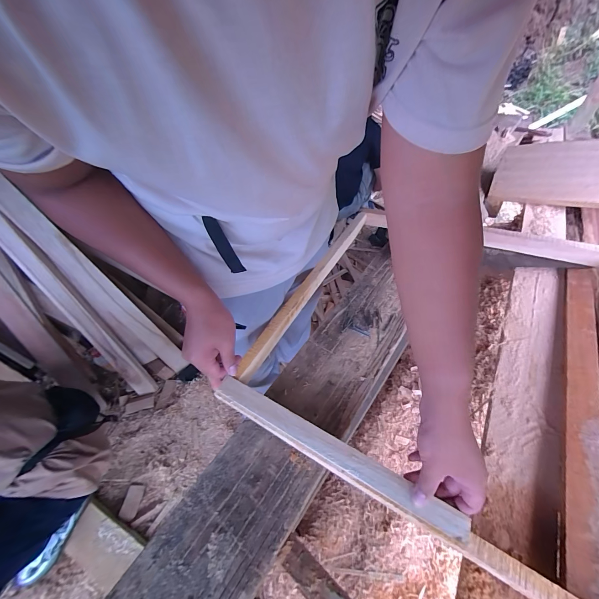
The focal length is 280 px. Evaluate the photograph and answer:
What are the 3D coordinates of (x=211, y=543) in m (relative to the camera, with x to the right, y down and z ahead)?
(-0.120, 0.333, 0.380)

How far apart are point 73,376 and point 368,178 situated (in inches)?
68.13

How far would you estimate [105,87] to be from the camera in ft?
0.604

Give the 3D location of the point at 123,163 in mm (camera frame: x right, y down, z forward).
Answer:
(-153, -118, 244)

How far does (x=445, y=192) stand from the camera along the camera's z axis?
0.276 meters

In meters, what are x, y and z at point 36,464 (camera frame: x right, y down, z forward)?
(-0.673, 0.422, 0.714)

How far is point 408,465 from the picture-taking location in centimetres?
81.8

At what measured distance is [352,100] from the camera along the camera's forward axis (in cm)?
25.3

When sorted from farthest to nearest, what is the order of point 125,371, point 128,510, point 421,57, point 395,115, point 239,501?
1. point 125,371
2. point 128,510
3. point 239,501
4. point 395,115
5. point 421,57

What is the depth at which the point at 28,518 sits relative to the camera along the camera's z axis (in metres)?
0.669

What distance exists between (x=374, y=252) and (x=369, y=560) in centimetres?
141.5

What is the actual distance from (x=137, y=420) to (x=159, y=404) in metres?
0.096

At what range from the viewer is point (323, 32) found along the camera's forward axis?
19.8cm

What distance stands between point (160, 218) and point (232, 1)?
297 millimetres

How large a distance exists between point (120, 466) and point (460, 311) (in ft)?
4.097

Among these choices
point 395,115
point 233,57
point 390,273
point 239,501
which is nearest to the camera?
point 233,57

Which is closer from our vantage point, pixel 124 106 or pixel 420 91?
pixel 124 106

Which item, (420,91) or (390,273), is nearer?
(420,91)

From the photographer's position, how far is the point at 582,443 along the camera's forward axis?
0.393m

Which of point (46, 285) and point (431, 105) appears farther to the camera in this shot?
point (46, 285)

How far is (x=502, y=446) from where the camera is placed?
1.403ft

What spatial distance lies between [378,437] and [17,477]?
3.175 ft

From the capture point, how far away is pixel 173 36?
0.171 metres
